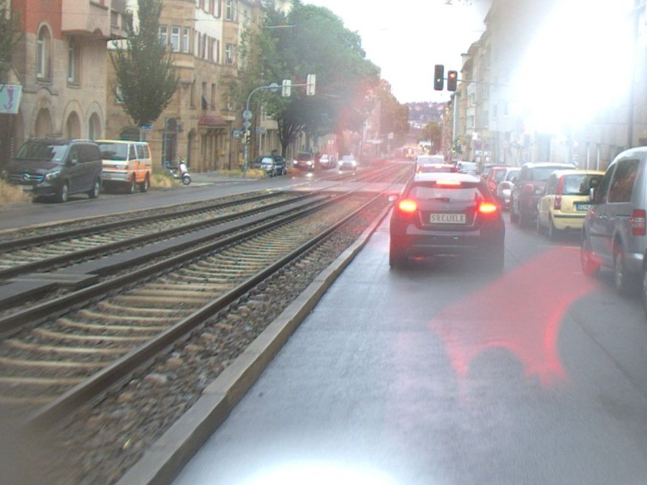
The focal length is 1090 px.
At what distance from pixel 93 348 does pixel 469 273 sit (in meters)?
7.19

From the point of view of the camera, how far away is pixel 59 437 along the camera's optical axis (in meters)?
6.57

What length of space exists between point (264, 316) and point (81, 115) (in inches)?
1663

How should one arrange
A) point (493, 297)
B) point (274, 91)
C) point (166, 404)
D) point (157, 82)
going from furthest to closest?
point (274, 91) → point (157, 82) → point (493, 297) → point (166, 404)

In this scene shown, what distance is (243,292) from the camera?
12.9 meters

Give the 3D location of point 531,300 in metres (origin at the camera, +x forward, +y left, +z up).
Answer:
(12.77, -2.44, -0.66)

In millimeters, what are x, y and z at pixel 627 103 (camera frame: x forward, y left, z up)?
(38096, -10839, 4734)

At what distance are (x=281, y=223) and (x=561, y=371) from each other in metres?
18.6

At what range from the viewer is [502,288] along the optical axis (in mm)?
13812

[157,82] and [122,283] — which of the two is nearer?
[122,283]

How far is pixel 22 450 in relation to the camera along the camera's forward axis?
19.8 ft

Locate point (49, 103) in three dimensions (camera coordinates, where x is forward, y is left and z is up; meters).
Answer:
(47.37, 11.42, 5.57)

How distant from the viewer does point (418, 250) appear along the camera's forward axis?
15.9 metres

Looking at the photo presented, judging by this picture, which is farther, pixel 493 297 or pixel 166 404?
pixel 493 297

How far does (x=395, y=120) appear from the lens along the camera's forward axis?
15863 mm

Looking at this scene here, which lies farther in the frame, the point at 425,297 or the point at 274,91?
the point at 274,91

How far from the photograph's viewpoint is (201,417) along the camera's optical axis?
6718 mm

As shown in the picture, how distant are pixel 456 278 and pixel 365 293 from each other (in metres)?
2.25

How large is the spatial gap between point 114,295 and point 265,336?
3.39 meters

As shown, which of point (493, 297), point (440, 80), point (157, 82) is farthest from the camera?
point (440, 80)

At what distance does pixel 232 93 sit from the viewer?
250 feet

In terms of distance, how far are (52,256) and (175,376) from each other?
1018 cm

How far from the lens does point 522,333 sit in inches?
409
